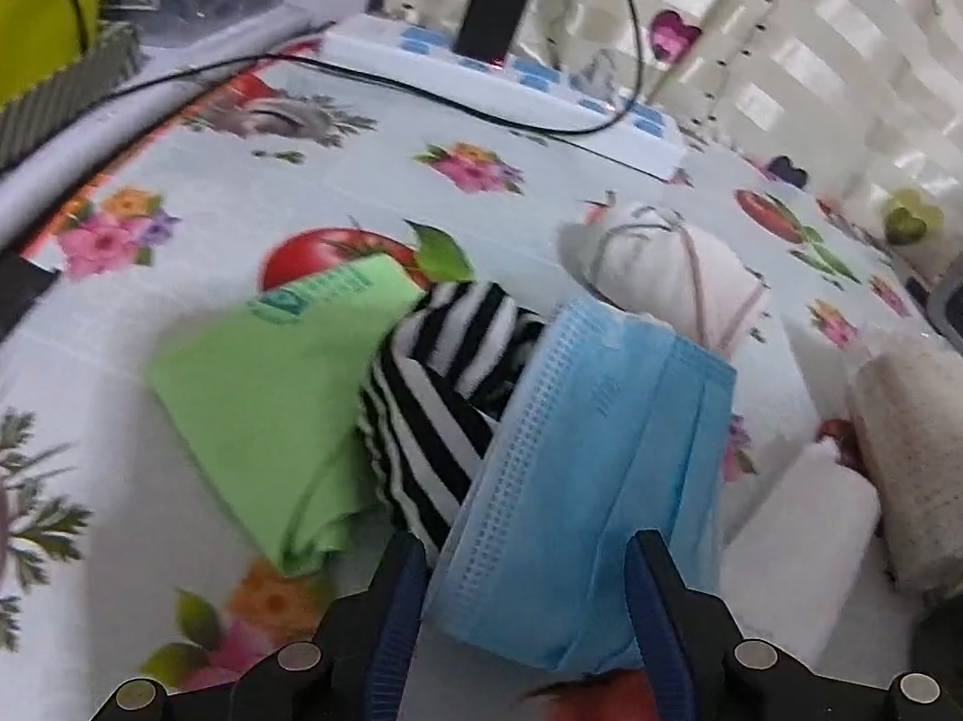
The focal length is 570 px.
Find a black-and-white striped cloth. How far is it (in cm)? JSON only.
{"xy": [448, 367], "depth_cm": 13.1}
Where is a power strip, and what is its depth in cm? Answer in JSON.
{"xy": [530, 93], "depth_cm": 32.6}
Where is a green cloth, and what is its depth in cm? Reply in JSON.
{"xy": [258, 396], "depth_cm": 14.7}
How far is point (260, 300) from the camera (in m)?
0.168
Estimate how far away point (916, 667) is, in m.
0.174
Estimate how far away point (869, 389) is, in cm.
22.7
